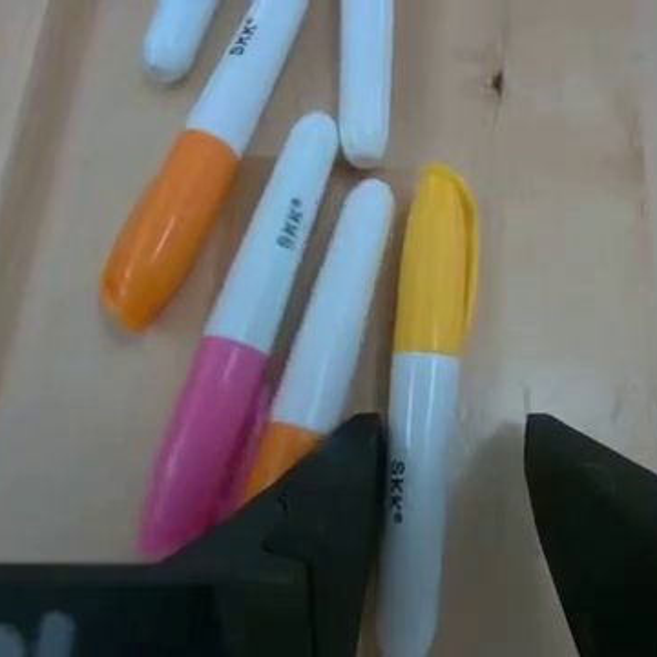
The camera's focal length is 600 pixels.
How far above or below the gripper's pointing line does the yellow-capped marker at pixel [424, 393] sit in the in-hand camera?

1.5 cm up

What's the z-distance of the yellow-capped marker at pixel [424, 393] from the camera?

around 9.1 cm

